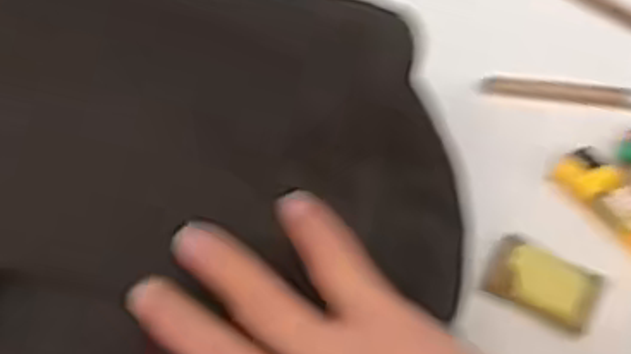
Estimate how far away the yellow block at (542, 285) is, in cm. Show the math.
Edges: (488, 258), (596, 312)
Actual size: about 5.3 cm
Apparent size = sqrt((596 - 488)^2 + (312 - 258)^2) = 121 px
Focal length: about 960 px
Depth = focal length * actual size / apparent size = 960 * 5.3 / 121 = 42.0 cm
